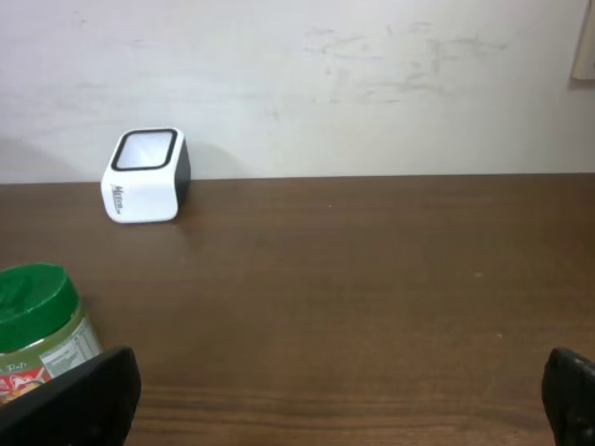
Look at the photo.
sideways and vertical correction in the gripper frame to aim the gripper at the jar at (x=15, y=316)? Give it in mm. 196 mm left; 82 mm down
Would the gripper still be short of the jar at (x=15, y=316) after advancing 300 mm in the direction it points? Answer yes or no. no
